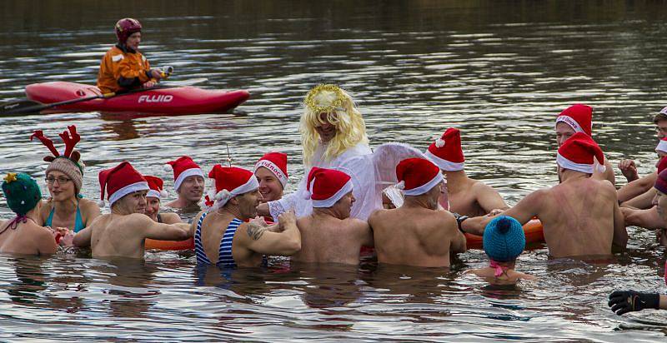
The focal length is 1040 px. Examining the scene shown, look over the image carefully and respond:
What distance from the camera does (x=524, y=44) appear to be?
29.1 metres

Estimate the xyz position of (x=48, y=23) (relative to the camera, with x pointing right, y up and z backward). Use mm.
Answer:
(-10422, 5417, -38094)

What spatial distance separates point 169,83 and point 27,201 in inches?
544

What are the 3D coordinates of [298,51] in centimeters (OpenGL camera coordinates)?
(-96, 334, -2884)

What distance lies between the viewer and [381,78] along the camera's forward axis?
23.5 m

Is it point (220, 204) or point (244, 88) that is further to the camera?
point (244, 88)

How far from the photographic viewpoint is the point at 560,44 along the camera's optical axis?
2892cm

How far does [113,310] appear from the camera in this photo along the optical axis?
8047 millimetres

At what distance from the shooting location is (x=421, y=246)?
29.8 feet

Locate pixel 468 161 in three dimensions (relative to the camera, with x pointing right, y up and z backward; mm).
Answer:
(1906, 147, -14641)

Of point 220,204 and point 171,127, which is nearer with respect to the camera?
point 220,204

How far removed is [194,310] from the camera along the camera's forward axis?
8.05m

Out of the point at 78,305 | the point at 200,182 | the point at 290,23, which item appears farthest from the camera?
the point at 290,23

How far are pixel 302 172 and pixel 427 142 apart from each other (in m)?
2.47

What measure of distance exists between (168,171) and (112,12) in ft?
99.2

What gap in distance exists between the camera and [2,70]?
26953 mm

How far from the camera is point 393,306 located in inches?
319

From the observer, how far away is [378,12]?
41438 millimetres

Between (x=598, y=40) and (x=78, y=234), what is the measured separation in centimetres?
2226

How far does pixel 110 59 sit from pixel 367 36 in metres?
14.3

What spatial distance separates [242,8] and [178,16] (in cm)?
373

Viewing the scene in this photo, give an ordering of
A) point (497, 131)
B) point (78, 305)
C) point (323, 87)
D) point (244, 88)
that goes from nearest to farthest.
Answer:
1. point (78, 305)
2. point (323, 87)
3. point (497, 131)
4. point (244, 88)
